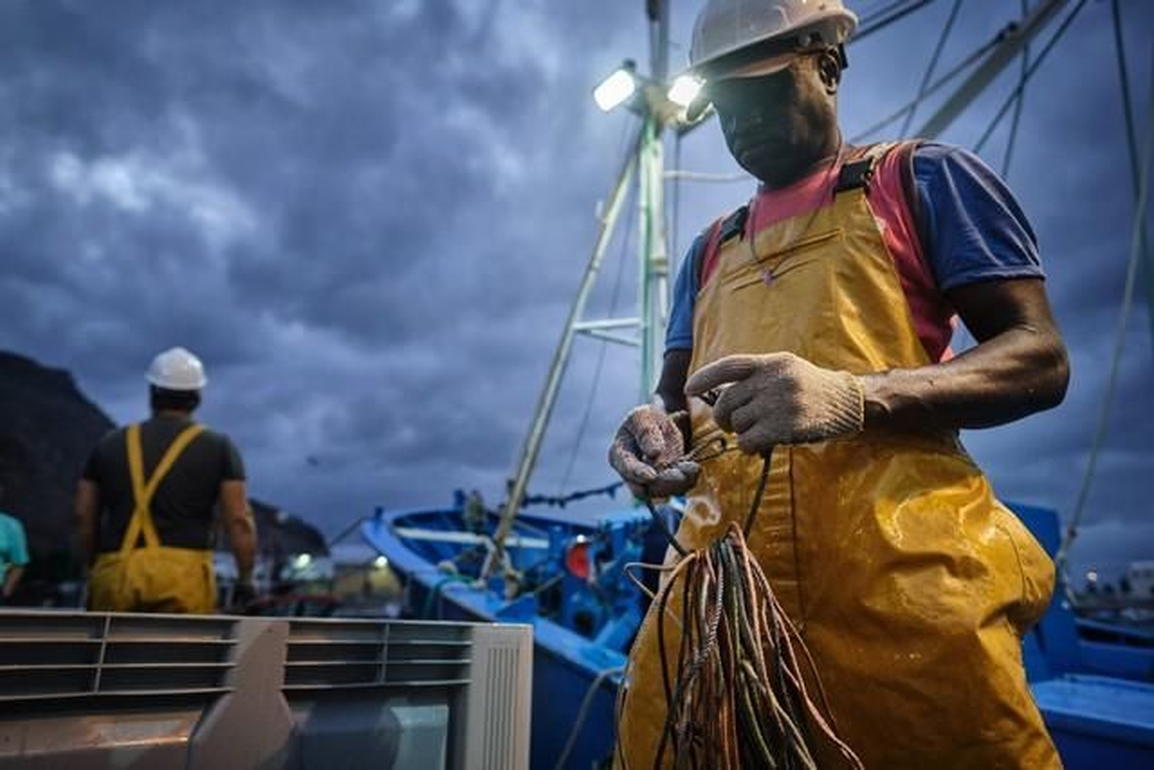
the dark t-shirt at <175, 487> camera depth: 7 ft
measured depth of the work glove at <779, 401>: 3 ft
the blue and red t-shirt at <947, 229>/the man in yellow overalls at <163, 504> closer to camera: The blue and red t-shirt
